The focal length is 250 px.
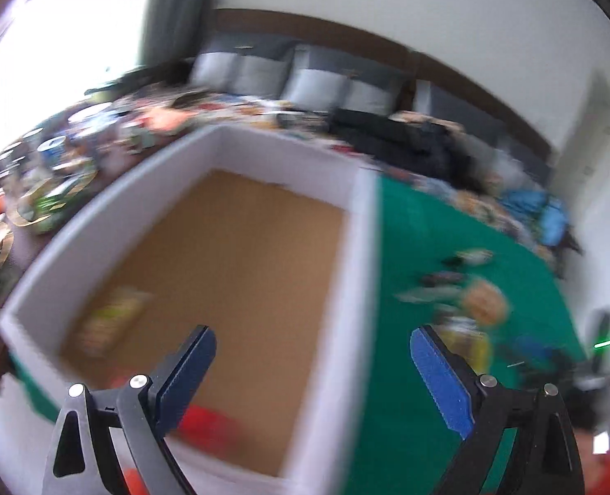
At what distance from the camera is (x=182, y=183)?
1.283 ft

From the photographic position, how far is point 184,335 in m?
0.249

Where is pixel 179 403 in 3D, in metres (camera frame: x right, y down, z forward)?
(-0.044, 0.054, 0.068)

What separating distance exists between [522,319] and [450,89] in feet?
4.345

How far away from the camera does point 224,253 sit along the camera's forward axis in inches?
13.70

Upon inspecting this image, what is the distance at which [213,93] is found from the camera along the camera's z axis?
1124 mm

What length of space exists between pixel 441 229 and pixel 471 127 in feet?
3.390

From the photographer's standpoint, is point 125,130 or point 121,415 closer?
point 121,415

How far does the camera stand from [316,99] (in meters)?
1.113

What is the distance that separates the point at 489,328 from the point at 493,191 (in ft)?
3.885

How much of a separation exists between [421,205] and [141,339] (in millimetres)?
645

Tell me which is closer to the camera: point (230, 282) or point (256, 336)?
point (256, 336)

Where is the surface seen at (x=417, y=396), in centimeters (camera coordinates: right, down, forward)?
(14.1, 18.7, 25.7)

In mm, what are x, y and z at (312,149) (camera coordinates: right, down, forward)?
(13, -177, 437)

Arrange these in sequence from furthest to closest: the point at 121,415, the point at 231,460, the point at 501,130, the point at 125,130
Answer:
the point at 501,130, the point at 125,130, the point at 231,460, the point at 121,415

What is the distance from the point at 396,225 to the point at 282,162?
26.2 centimetres

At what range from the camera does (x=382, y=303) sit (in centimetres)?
34.9

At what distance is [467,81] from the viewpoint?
102.4 centimetres

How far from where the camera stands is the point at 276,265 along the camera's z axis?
36.0cm

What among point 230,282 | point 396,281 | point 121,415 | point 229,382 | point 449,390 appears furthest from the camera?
point 396,281

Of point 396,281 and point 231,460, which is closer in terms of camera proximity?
point 231,460

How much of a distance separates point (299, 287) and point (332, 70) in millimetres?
1204

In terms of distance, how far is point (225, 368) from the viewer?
0.785 ft
